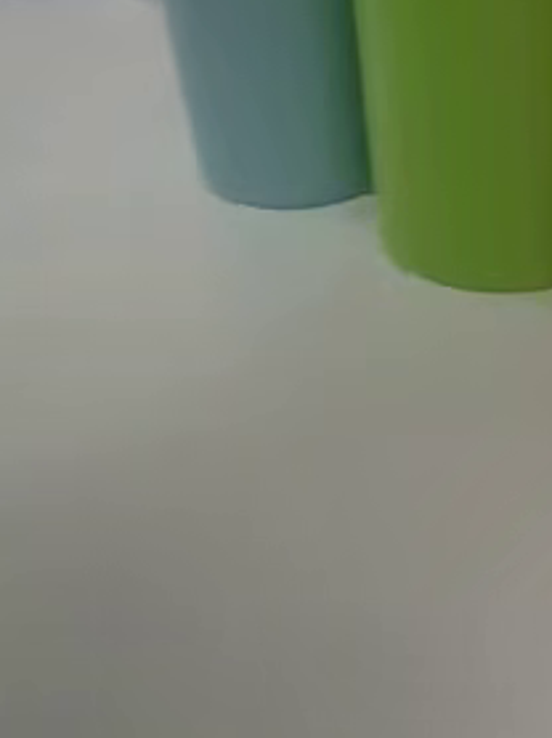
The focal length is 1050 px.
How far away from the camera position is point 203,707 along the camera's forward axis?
14.74 inches

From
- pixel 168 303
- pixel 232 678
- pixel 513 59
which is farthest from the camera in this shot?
pixel 168 303

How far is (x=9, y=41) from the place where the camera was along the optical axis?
1.008 meters

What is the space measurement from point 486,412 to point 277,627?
0.152 metres

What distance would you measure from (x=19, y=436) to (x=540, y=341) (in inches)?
10.34

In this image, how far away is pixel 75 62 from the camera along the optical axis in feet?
3.081

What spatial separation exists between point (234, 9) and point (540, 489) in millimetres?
328

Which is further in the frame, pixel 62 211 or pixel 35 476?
pixel 62 211

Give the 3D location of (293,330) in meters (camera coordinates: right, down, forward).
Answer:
(0.010, -0.020, 0.562)

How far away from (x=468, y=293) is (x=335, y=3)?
0.179 meters

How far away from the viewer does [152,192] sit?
0.714 metres

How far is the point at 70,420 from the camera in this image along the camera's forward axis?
52.5 centimetres

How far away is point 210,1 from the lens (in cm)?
60.2

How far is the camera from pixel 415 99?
52.3 centimetres

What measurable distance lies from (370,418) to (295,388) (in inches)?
1.78

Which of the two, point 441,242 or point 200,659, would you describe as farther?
point 441,242

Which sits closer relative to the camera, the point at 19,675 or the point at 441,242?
the point at 19,675

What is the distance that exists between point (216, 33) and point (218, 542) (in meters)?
0.316

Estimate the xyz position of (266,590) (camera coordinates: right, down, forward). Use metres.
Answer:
(-0.003, 0.089, 0.416)

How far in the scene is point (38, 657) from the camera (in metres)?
0.406

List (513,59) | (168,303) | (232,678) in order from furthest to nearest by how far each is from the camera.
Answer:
(168,303) > (513,59) > (232,678)

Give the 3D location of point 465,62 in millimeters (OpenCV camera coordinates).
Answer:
(90, -143, 495)

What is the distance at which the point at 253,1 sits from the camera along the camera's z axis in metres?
0.594
